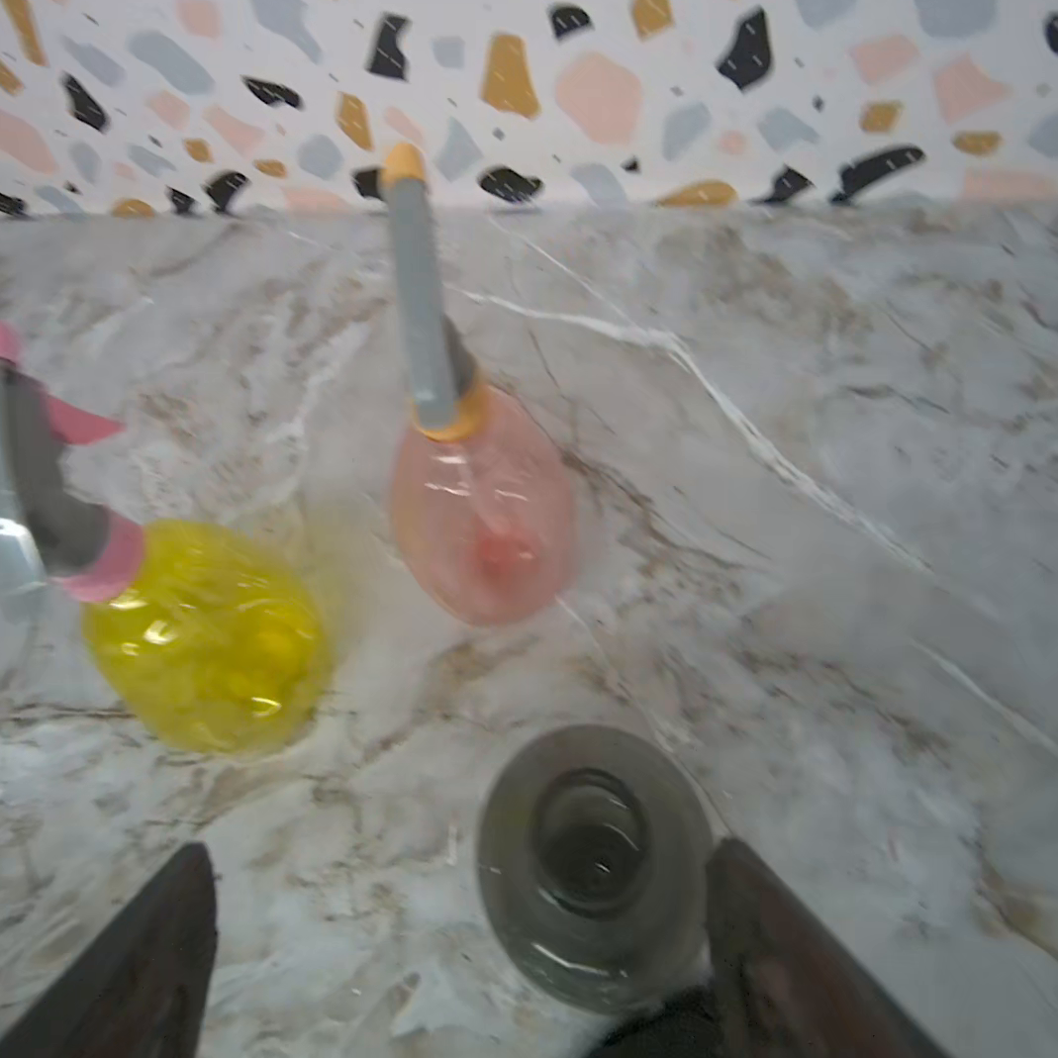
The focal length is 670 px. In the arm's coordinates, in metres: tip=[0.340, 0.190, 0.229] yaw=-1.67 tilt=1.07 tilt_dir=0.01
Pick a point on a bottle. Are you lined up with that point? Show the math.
Bottle: at (201, 627)
Spot straight below the gripper: (569, 948)
Gap right in the image ~ -0.130 m
Gap up in the image ~ 0.097 m
Image right, in the arm's axes = (cos(yaw), sin(yaw)) = (cos(-1.67), sin(-1.67)) = (-0.099, -0.995)
Image up, in the arm's axes = (-sin(yaw), cos(yaw)) = (0.995, -0.099)
Move = gap right * image right + gap up * image up = -0.130 * (-0.099, -0.995) + 0.097 * (0.995, -0.099) = (0.109, 0.120) m
New position = tip + move = (0.340, 0.190) + (0.109, 0.120) = (0.449, 0.310) m
Length of the move = sqrt(0.109**2 + 0.120**2) = 0.162 m
Lined up (within 0.02 m)? 0.162 >= 0.02, so no
